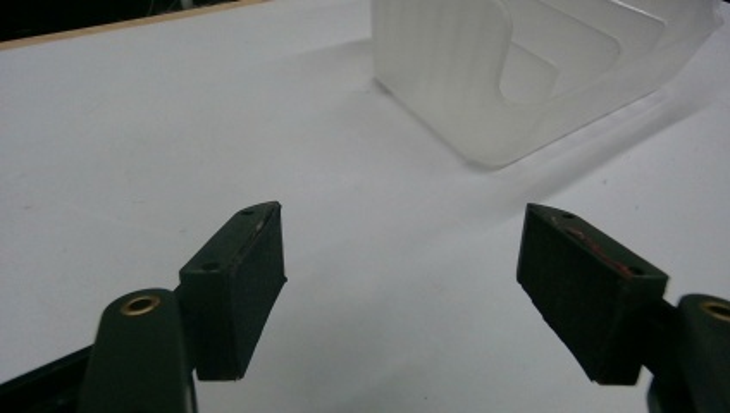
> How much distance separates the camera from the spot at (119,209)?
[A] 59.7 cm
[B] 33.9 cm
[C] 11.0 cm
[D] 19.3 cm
D
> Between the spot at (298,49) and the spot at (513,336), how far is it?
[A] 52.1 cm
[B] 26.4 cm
B
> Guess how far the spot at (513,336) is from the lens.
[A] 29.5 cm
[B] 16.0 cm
B
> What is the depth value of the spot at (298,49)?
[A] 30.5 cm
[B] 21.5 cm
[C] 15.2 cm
A
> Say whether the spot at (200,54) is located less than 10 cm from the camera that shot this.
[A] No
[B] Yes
A
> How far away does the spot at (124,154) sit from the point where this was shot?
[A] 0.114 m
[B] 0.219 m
B
